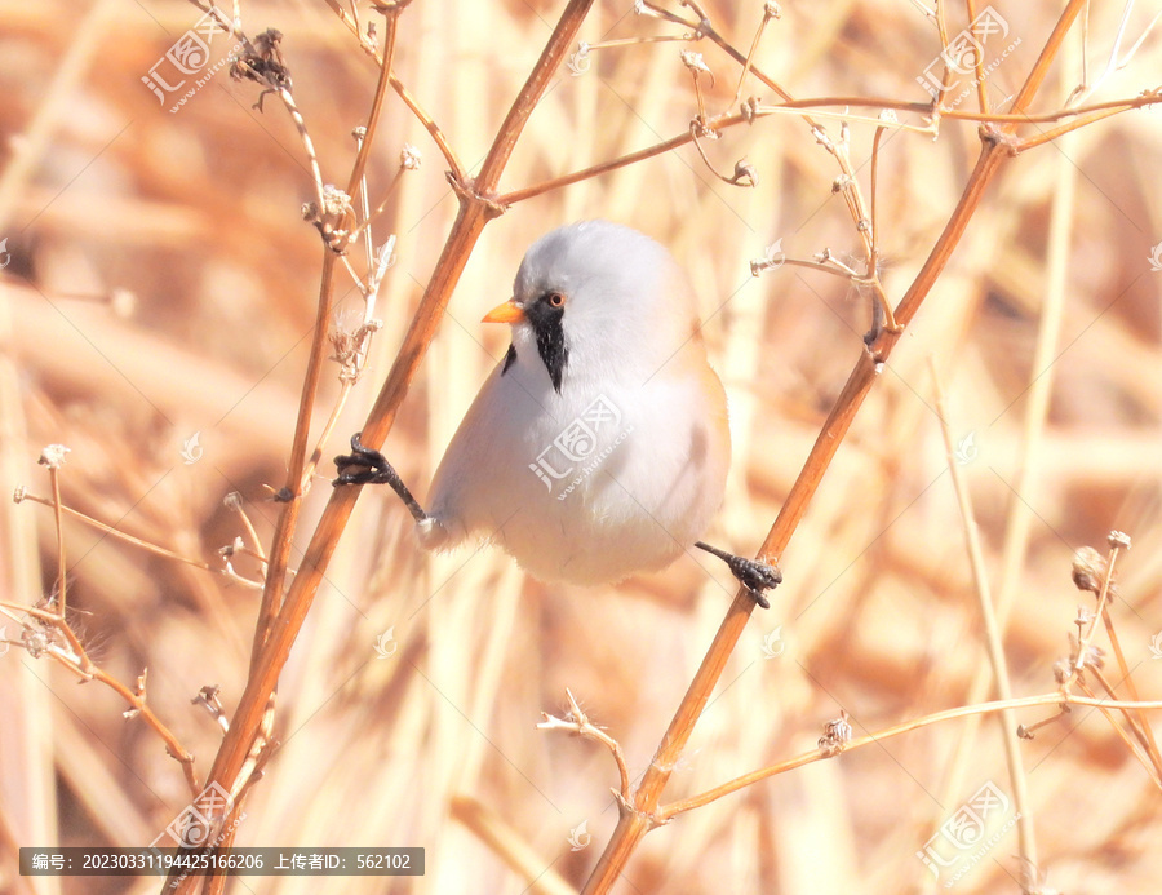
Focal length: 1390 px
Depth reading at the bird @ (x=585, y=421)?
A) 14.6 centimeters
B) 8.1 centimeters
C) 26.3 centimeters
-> C
